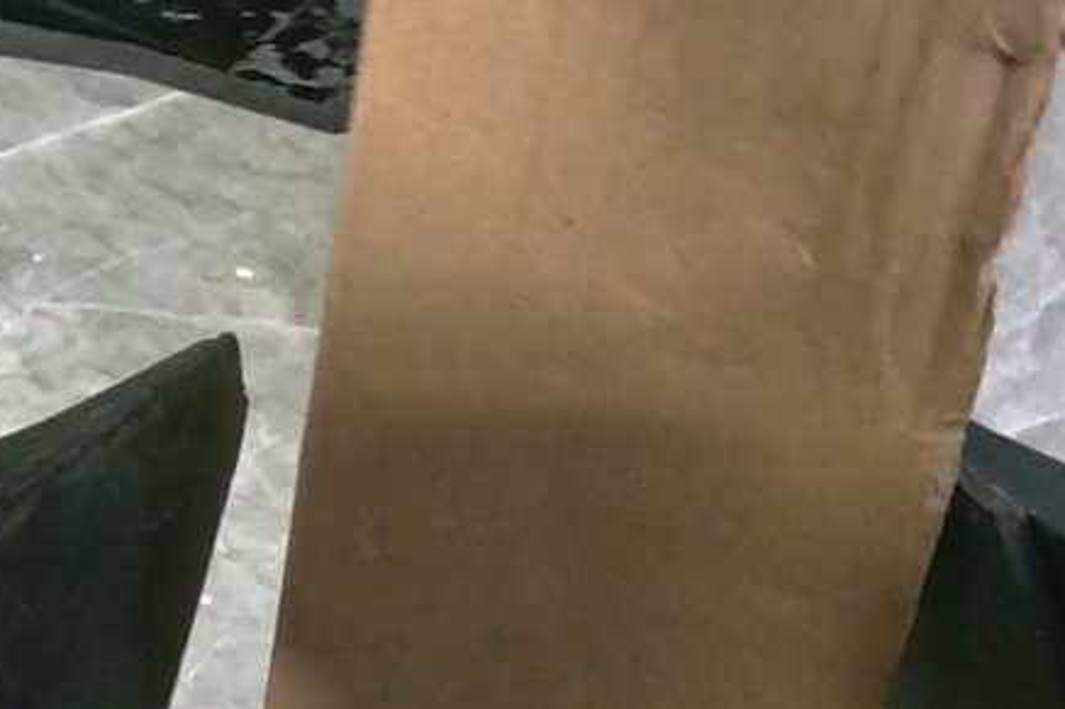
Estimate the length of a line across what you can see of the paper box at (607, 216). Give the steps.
Actual span ≈ 5.0 cm
Opposite edges: (347, 178), (993, 273)
Span in pixels = sqrt((993 - 347)^2 + (273 - 178)^2) = 653 px
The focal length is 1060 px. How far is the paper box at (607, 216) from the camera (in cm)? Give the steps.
Distance = focal length * actual span / span in pixels = 1060 * 5.0 / 653 = 8.1 cm
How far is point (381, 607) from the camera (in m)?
0.092
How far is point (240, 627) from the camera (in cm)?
30.2
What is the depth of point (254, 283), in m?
0.275
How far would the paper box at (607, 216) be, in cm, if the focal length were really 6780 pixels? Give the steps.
Distance = focal length * actual span / span in pixels = 6780 * 5.0 / 653 = 51.9 cm
